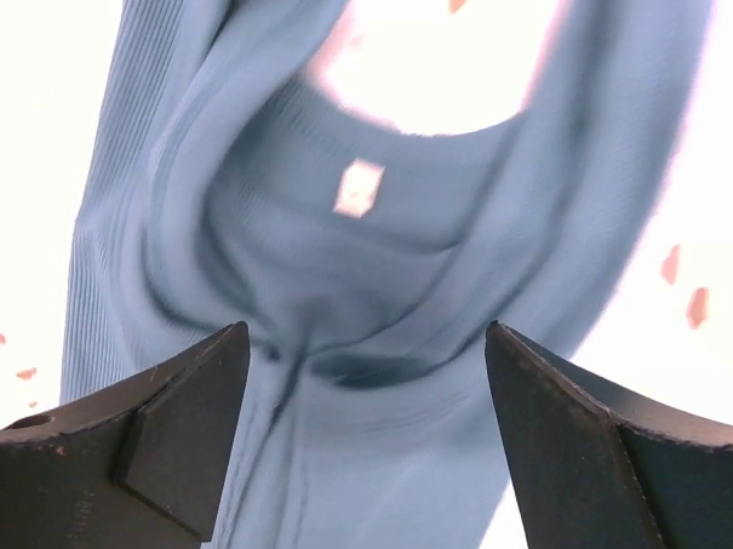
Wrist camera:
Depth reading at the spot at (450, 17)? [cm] about 16.4 centimeters
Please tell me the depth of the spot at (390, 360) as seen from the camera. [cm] about 19.7 centimeters
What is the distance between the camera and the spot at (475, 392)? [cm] about 20.1 centimeters
